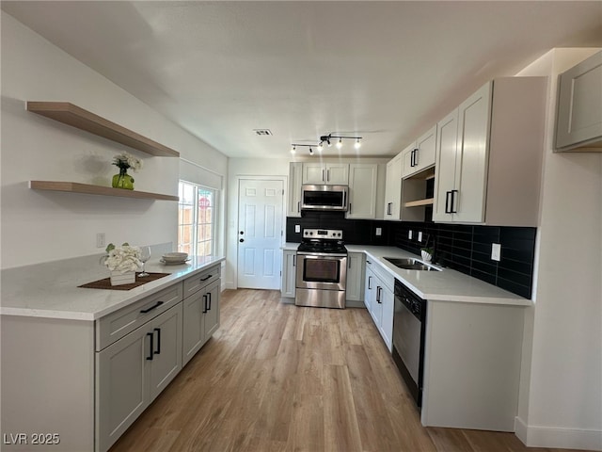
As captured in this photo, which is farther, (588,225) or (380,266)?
(380,266)

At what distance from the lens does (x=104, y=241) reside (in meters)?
2.17

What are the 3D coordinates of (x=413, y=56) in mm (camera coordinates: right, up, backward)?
(700, 1051, -1685)

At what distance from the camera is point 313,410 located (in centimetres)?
192

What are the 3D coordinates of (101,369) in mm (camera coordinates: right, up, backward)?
(-1001, -718, -1354)

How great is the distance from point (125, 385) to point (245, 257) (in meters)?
3.33

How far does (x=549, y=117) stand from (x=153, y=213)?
325 cm

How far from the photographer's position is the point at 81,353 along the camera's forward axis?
4.36ft

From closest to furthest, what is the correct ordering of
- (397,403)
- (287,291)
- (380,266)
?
1. (397,403)
2. (380,266)
3. (287,291)

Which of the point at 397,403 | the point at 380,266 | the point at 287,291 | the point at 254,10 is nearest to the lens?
the point at 254,10

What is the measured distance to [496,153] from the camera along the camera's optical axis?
63.7 inches

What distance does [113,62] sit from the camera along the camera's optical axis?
1.87 m

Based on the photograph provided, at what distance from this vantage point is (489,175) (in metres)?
1.63

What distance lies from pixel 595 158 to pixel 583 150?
0.12 m

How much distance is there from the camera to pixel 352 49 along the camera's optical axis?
1626 millimetres

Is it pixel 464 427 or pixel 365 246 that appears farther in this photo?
pixel 365 246

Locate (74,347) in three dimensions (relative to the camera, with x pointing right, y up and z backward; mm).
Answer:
(-1112, -594, -1330)

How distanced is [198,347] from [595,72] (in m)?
3.26

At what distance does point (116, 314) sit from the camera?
1.43m

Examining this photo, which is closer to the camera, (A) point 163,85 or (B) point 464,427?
(B) point 464,427

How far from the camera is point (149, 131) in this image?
105 inches

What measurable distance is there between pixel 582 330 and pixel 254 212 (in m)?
4.17

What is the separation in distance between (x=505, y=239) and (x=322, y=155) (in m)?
2.98
